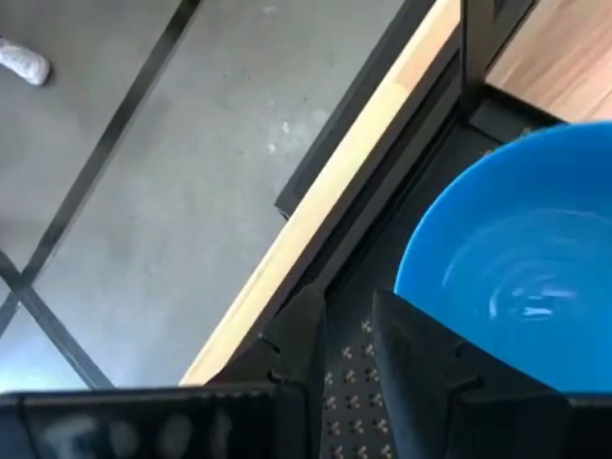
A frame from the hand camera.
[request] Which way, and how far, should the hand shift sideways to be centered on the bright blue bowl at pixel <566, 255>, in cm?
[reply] right by 8.4 cm
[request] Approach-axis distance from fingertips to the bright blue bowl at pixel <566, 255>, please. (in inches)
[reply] 1.8 in
